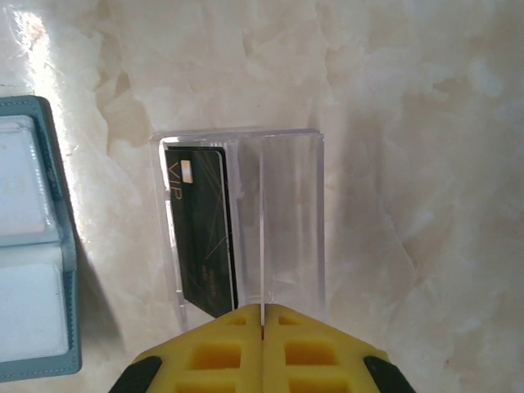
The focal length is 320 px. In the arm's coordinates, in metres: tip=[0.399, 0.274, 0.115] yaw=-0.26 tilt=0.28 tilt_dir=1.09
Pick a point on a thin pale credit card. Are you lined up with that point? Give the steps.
Thin pale credit card: pixel (263, 221)
Where the gripper would land: (252, 229)
Gap right in the image ≈ 0.006 m
Gap up in the image ≈ 0.005 m
Image right, in the arm's axes = (cos(yaw), sin(yaw)) = (cos(-0.26), sin(-0.26)) = (0.966, -0.257)
Image up, in the arm's axes = (-sin(yaw), cos(yaw)) = (0.257, 0.966)
Move = gap right · image right + gap up · image up = 0.006 · (0.966, -0.257) + 0.005 · (0.257, 0.966) = (0.007, 0.003) m
Goal = tip + move = (0.399, 0.274) + (0.007, 0.003) = (0.406, 0.277) m
Distance to move = √(0.007² + 0.003²) = 0.008 m
Lined up (within 0.02 m)? 0.008 < 0.02, so yes
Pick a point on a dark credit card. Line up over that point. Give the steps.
Dark credit card: pixel (201, 229)
Where the gripper would land: (252, 229)
Gap right in the image ≈ -0.026 m
Gap up in the image ≈ 0.010 m
Image right, in the arm's axes = (cos(yaw), sin(yaw)) = (cos(-0.26), sin(-0.26)) = (0.966, -0.257)
Image up, in the arm's axes = (-sin(yaw), cos(yaw)) = (0.257, 0.966)
Move = gap right · image right + gap up · image up = -0.026 · (0.966, -0.257) + 0.010 · (0.257, 0.966) = (-0.023, 0.016) m
Goal = tip + move = (0.399, 0.274) + (-0.023, 0.016) = (0.376, 0.290) m
Distance to move = √((-0.023)² + 0.016²) = 0.028 m
Already lined up (within 0.02 m)? 0.028 ≥ 0.02, so no
